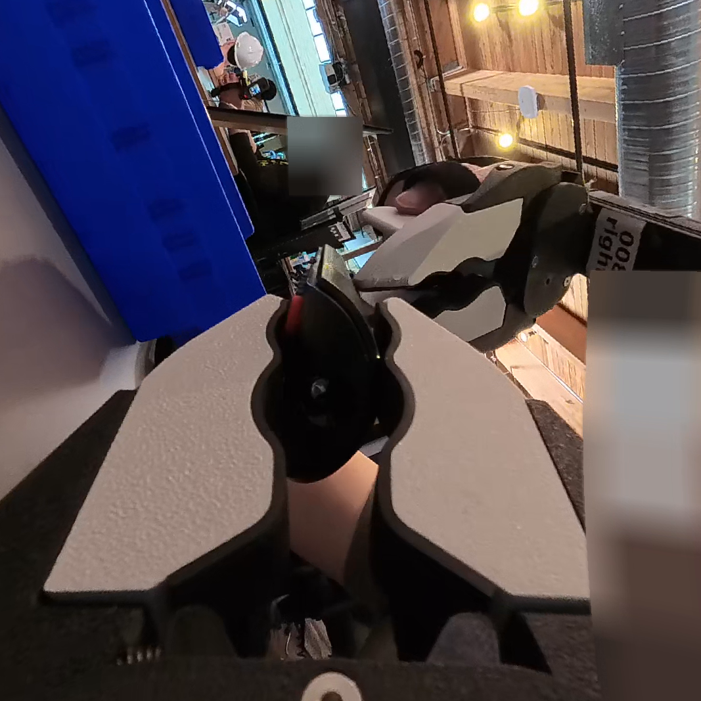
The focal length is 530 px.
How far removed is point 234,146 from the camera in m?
1.980

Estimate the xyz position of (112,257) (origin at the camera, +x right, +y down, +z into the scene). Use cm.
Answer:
(-16.1, -6.4, 34.9)

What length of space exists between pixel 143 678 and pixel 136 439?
0.128 feet

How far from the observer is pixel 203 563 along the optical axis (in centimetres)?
6.6

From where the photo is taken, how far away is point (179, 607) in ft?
0.208

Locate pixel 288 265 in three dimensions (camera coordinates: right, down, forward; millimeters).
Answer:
(-577, -785, 4721)

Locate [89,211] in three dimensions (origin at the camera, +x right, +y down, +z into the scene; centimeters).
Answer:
(-17.0, -9.1, 33.3)

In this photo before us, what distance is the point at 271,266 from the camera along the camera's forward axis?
492.1cm

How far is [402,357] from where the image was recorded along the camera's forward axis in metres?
0.104

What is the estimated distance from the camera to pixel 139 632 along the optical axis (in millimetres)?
61

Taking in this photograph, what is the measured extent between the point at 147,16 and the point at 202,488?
305 millimetres

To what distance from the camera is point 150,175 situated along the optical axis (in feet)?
1.067

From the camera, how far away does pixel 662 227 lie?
0.809 ft

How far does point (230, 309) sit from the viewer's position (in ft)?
1.232
